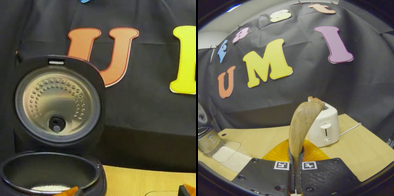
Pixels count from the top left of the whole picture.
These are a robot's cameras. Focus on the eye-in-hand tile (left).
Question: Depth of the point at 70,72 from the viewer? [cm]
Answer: About 38.3 cm.

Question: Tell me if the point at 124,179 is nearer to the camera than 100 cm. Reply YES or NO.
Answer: YES

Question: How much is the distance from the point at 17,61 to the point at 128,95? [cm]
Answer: Somewhere around 58.1 cm.

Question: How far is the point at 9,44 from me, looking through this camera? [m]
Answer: About 0.856 m.

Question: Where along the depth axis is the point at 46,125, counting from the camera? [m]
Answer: It's about 0.440 m away.

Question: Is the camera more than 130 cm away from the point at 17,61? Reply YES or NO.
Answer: NO

